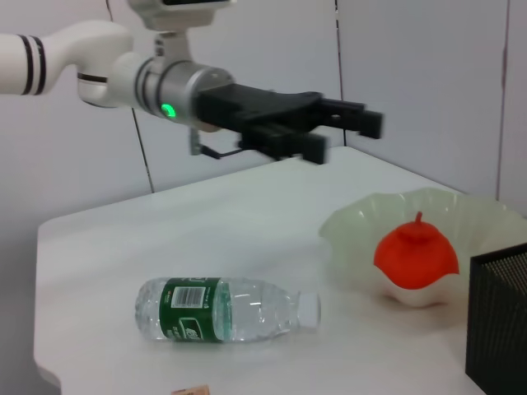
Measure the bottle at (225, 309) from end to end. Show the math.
True size ≈ 18.0 cm
Edges: (136, 309), (319, 309)
Size in pixels = 319 − 136 = 183 px
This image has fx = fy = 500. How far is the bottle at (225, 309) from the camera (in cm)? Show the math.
Depth = focal length × true size ÷ size in pixels = 500 × 18.0 ÷ 183 = 49.2 cm
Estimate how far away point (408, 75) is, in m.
0.787
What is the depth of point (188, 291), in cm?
47.9
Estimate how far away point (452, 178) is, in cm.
75.7
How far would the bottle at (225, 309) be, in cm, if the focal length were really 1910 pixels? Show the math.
Depth = focal length × true size ÷ size in pixels = 1910 × 18.0 ÷ 183 = 187.9 cm
